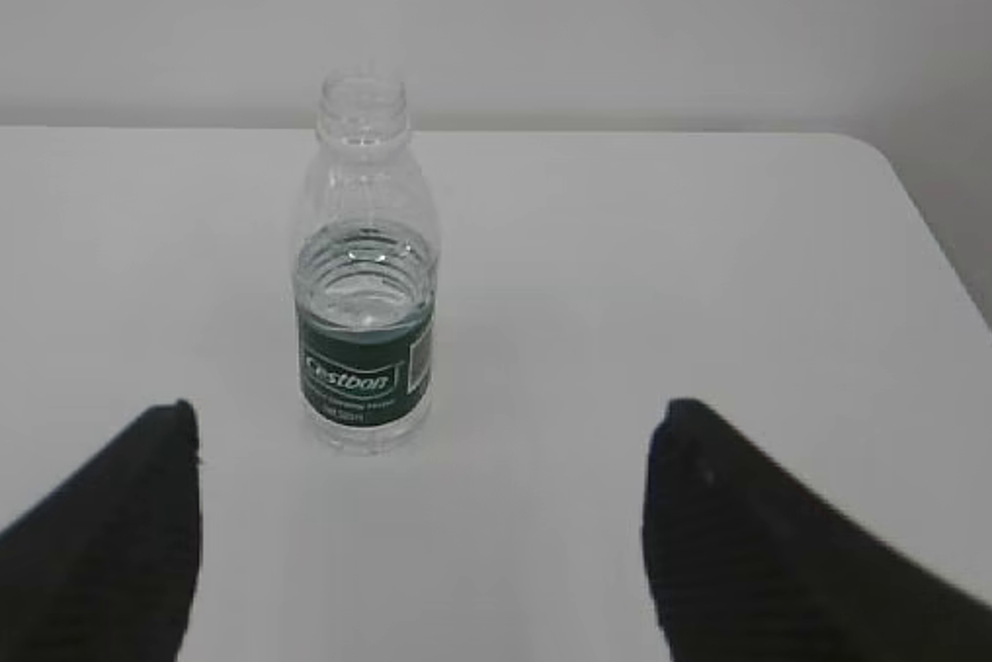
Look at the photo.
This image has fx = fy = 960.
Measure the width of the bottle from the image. Approximately 56mm.
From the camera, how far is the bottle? Approximately 369mm.
